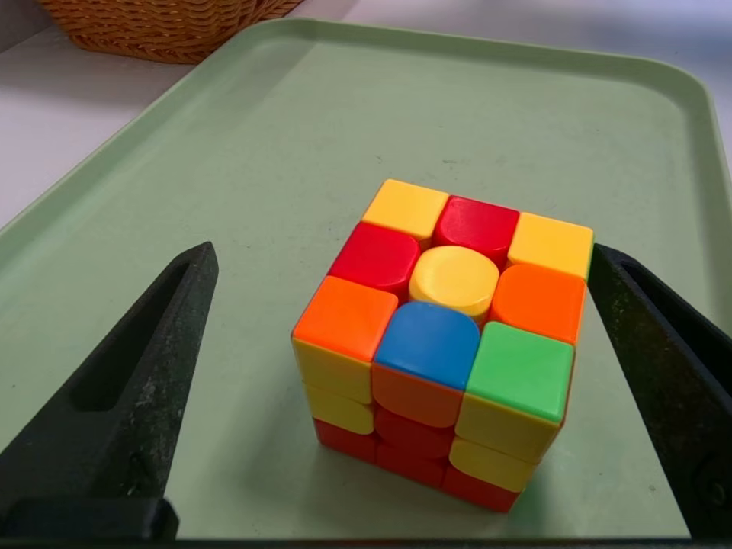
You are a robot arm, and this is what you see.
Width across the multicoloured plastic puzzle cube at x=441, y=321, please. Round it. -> Probably around 2in.
